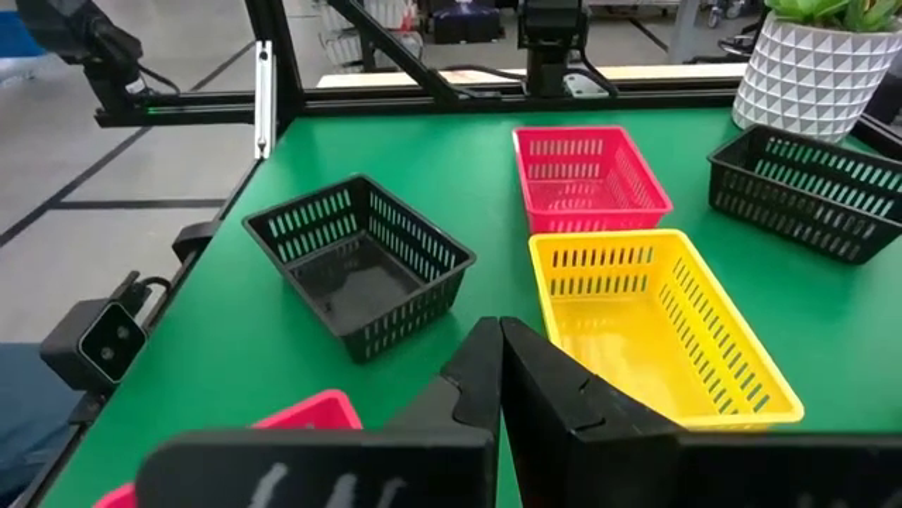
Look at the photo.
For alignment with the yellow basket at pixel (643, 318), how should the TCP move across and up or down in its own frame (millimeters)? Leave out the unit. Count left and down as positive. [-124, 100]
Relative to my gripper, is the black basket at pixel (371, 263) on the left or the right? left
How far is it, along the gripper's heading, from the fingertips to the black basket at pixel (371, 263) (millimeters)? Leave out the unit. 263
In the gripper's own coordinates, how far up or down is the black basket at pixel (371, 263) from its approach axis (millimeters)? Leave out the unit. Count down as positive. 85
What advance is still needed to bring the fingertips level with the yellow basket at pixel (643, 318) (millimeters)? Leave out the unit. 195
